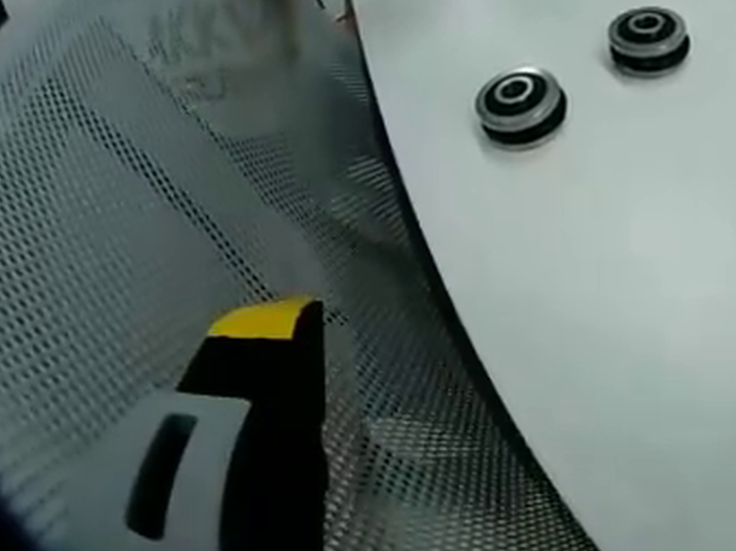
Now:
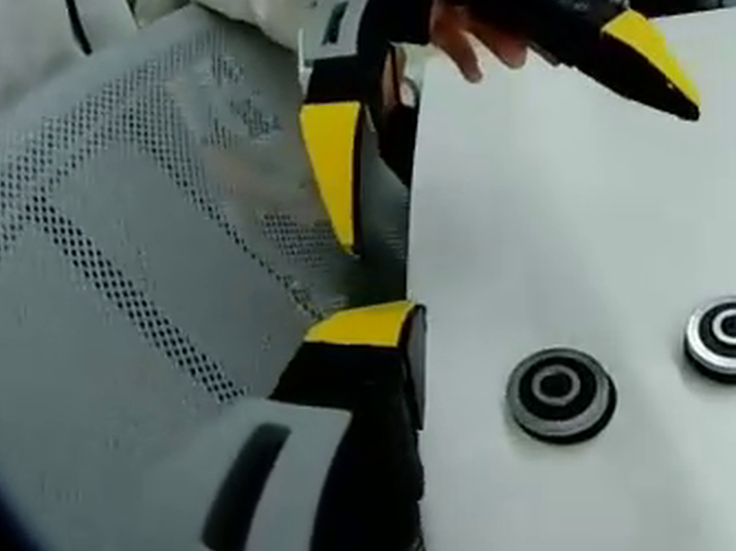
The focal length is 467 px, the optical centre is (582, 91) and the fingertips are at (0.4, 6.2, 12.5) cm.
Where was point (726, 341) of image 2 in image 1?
[639, 32]
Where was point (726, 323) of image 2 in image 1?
[638, 22]
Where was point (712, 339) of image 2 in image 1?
[630, 34]
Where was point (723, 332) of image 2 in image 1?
[637, 27]
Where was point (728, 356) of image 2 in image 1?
[645, 43]
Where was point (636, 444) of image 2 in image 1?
[589, 126]
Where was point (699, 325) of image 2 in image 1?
[617, 28]
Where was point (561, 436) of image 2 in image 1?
[526, 130]
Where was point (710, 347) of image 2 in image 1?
[629, 40]
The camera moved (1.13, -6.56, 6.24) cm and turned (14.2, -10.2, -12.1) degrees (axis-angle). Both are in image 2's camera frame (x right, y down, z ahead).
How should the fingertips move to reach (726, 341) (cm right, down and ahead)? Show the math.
In image 1: (639, 32)
Lens distortion: too large to triangulate
Depth ~ 16.9 cm
Right of the camera ~ 6.0 cm
Down from the camera ~ 10.5 cm
From the fingertips = (right, down, depth) - fingertips = (6.0, 10.5, 16.9) - (0.4, 6.2, 12.5) = (5.6, 4.3, 4.4) cm
Would closing now pinch that exact spot? no
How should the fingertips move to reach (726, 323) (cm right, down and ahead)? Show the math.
In image 1: (638, 22)
Lens distortion: too large to triangulate
Depth ~ 17.8 cm
Right of the camera ~ 6.3 cm
Down from the camera ~ 10.1 cm
From the fingertips = (right, down, depth) - fingertips = (6.3, 10.1, 17.8) - (0.4, 6.2, 12.5) = (5.9, 3.9, 5.3) cm
Would closing now pinch that exact spot? no
